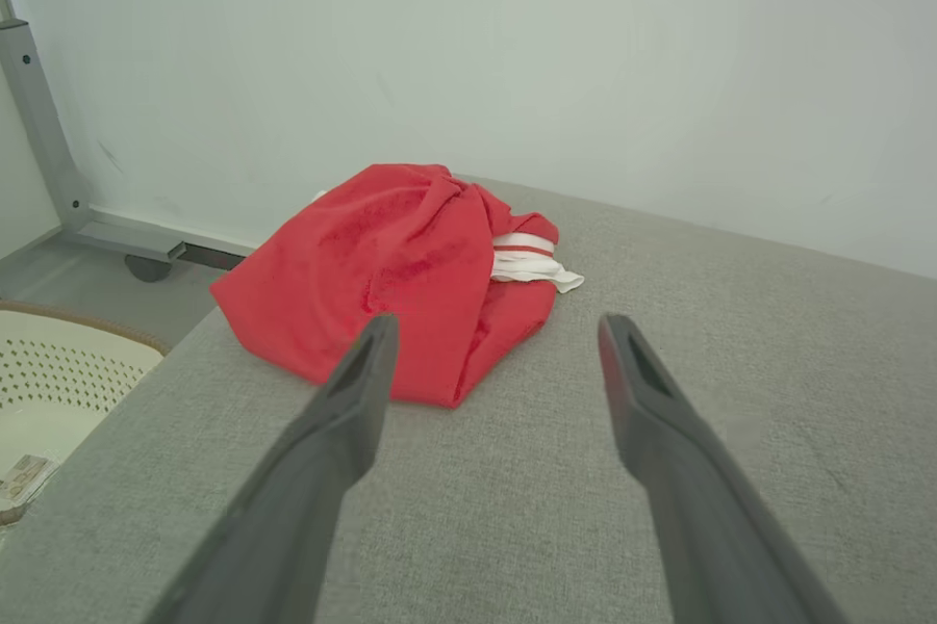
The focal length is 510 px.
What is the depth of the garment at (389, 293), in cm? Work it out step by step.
Real size ≈ 15.1 cm
Edges: (301, 377), (493, 195)
Size in pixels = √((493 − 301)² + (377 − 195)²) = 265 px
Depth = focal length × real size / size in pixels = 510 × 15.1 / 265 = 29.1 cm
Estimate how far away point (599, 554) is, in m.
0.21
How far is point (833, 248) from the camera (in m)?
0.64
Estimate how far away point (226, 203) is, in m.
0.76
